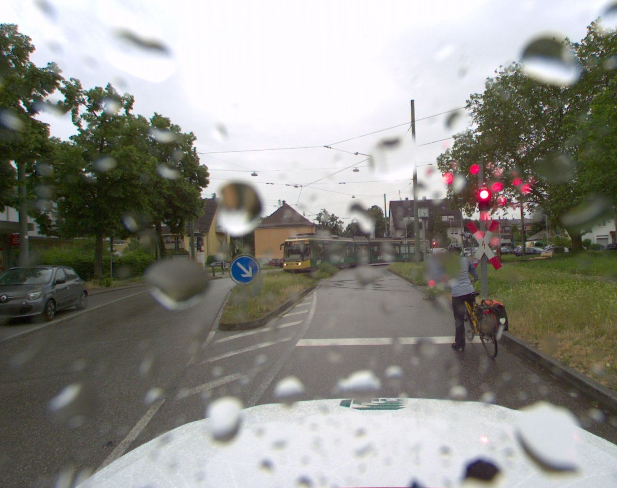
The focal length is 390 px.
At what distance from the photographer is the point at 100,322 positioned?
11355 mm

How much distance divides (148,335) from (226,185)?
3.55 meters

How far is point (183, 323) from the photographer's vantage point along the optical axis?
8716 millimetres

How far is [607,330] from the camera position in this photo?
5.36m

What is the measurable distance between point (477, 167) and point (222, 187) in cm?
2557

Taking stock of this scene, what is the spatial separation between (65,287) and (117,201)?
36.1 ft

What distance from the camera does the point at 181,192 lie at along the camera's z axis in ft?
97.3

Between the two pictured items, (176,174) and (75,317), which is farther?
(176,174)

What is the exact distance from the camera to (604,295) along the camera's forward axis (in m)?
6.92

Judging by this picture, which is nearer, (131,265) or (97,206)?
(97,206)

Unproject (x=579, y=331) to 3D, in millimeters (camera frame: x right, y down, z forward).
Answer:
(4321, 1366, 5611)

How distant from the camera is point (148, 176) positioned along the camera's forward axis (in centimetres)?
2393

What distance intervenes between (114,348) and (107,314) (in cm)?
571

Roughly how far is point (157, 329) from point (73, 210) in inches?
707

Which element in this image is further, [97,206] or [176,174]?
[176,174]

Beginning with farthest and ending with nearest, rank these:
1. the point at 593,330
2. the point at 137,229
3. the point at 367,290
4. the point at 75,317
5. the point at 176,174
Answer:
the point at 137,229, the point at 176,174, the point at 367,290, the point at 75,317, the point at 593,330

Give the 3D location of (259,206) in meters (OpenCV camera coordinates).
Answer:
(-1.02, -0.83, 9.20)

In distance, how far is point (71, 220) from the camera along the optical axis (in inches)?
911

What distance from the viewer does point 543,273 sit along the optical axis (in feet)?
42.8

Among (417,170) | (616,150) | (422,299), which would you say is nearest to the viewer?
(422,299)

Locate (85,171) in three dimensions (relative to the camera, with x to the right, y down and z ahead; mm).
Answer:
(-11374, -3744, 22644)

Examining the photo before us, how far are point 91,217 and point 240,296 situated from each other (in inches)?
642

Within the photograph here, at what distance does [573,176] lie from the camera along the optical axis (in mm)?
24329
